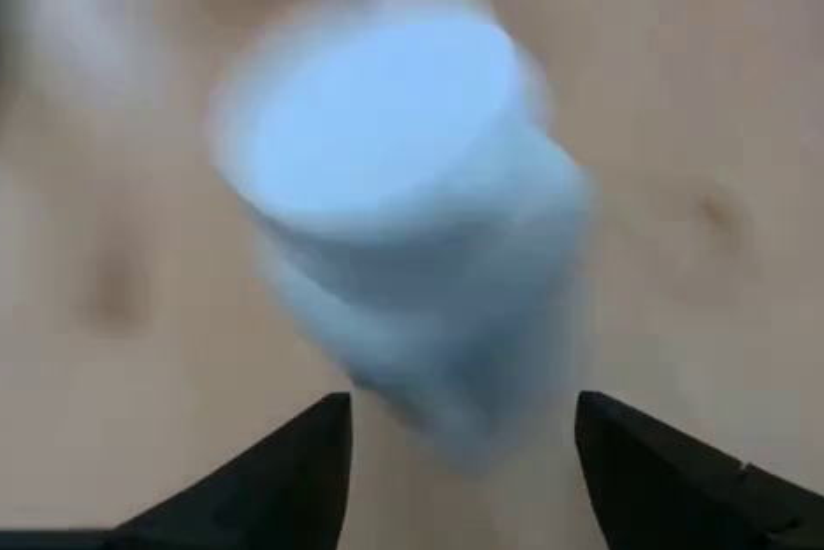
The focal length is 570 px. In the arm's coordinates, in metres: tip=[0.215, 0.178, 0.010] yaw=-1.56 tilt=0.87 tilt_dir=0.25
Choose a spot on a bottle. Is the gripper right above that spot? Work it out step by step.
Bottle: at (406, 206)
Going straight down, the gripper lands at: (463, 411)
Gap right in the image ≈ 0.003 m
Gap up in the image ≈ 0.010 m
Image right, in the arm's axes = (cos(yaw), sin(yaw)) = (cos(-1.56), sin(-1.56)) = (0.011, -1.000)
Image up, in the arm's axes = (-sin(yaw), cos(yaw)) = (1.000, 0.011)
Move = gap right × image right + gap up × image up = 0.003 × (0.011, -1.000) + 0.010 × (1.000, 0.011) = (0.010, -0.003) m
Goal = tip + move = (0.215, 0.178) + (0.010, -0.003) = (0.225, 0.175) m
Length of the move = √(0.010² + (-0.003)²) = 0.010 m
Lined up (within 0.02 m)? 0.010 < 0.02, so yes
